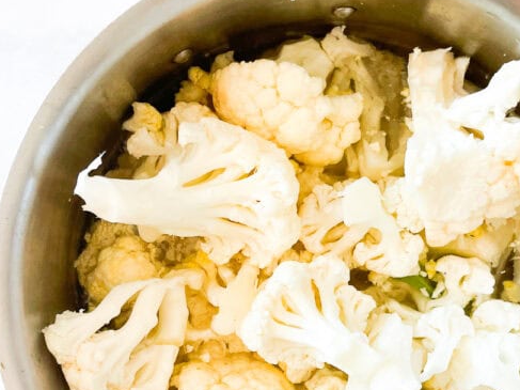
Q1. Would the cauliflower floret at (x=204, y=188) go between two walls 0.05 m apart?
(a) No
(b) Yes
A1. a

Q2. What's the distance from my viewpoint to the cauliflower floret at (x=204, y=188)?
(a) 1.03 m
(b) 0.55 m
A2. b

